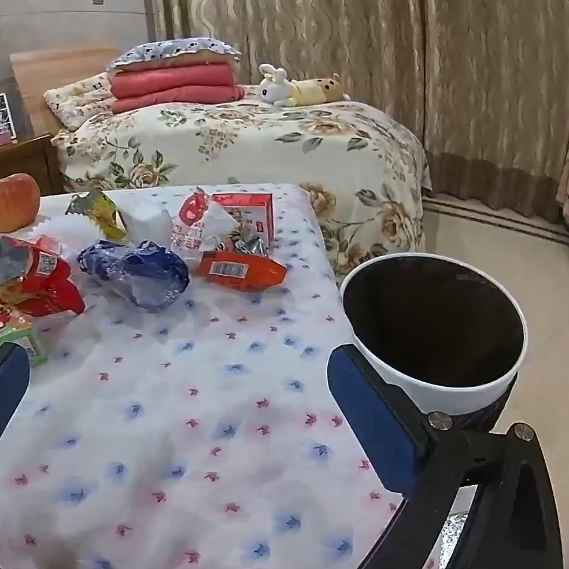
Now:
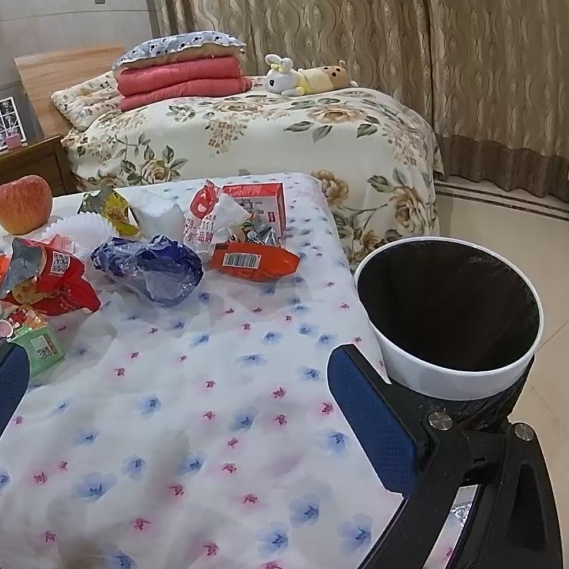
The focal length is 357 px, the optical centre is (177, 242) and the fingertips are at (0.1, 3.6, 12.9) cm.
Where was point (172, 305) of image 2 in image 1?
[157, 311]
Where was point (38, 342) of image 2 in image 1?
[22, 343]
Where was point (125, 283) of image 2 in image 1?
[111, 287]
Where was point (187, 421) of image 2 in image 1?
[170, 428]
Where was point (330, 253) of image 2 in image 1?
[317, 265]
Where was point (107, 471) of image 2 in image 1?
[88, 476]
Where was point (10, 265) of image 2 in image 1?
out of view
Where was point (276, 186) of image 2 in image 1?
[265, 196]
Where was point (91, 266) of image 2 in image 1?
[77, 269]
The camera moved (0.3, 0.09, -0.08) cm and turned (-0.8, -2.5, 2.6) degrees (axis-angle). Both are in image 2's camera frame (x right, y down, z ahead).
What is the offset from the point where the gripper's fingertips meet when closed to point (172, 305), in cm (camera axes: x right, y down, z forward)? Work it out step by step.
Match in image 1: (157, 311)
Lens distortion: small
Corrected for the turn = (157, 311) rotated by (0.8, 2.5, -2.6) degrees = (176, 306)
Shift in x = 176 - 172 = 4 px, too small to triangulate
Depth ≈ 28.1 cm
Right of the camera = (x - centre x) · depth / focal length = (172 - 177) · 28.1 / 357 = -0.4 cm
Down from the camera = (y - centre y) · depth / focal length = (305 - 242) · 28.1 / 357 = 5.0 cm
From the fingertips = (right, down, depth) - fingertips = (-0.4, 5.0, 28.1) - (0.1, 3.6, 12.9) = (-0.5, 1.4, 15.2) cm
If I closed now, would that point be between the fingertips? no
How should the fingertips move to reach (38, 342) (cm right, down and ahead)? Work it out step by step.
Match in image 1: (22, 343)
Lens distortion: too large to triangulate
Depth ≈ 22.9 cm
Right of the camera ≈ -9.7 cm
Down from the camera ≈ 7.0 cm
From the fingertips = (right, down, depth) - fingertips = (-9.7, 7.0, 22.9) - (0.1, 3.6, 12.9) = (-9.8, 3.4, 10.0) cm
If I closed now, would that point be between the fingertips? no
